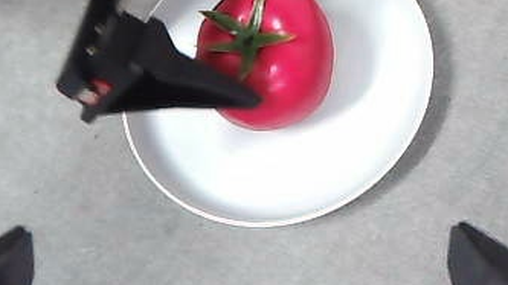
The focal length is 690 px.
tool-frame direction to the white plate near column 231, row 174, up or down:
down
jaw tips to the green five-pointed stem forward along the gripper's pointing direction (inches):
9.1
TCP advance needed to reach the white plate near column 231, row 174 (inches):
9.6
